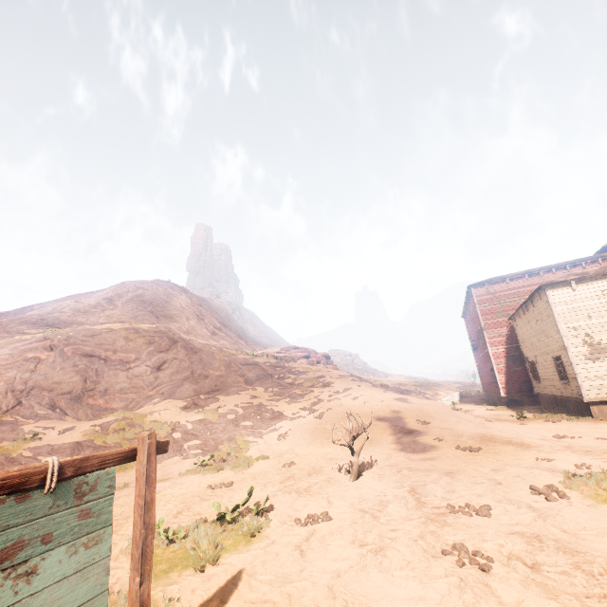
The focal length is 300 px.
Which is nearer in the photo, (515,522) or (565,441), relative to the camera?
(515,522)

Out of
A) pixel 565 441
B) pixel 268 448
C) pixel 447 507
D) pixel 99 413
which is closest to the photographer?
pixel 447 507

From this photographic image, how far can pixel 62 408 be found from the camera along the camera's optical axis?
733 inches

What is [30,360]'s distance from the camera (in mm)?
20891

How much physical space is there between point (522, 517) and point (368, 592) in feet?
11.4

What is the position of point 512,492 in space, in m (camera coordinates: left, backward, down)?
(-4.65, -6.74, 4.20)

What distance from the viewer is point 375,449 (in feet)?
40.6

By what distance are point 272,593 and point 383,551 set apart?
1851 mm

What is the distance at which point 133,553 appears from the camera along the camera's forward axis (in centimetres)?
278

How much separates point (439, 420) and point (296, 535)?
468 inches

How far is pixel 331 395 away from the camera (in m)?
20.8

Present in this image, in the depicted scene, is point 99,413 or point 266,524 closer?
point 266,524

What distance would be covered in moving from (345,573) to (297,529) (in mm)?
1866

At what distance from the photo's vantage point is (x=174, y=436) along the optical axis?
15750 millimetres

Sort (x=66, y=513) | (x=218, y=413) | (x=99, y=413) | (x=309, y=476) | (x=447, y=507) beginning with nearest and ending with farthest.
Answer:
(x=66, y=513) → (x=447, y=507) → (x=309, y=476) → (x=218, y=413) → (x=99, y=413)

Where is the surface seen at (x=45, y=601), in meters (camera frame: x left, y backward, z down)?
(1.87, -2.20, 2.16)

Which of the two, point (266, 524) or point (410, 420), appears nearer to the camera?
point (266, 524)

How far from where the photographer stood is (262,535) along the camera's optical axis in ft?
19.6

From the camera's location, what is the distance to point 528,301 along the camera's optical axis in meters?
20.2

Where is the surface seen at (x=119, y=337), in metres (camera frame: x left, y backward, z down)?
(15.33, -25.34, 2.81)

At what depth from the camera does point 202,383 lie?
74.8ft

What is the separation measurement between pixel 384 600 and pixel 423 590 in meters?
0.53

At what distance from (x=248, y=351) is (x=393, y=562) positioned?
35134mm
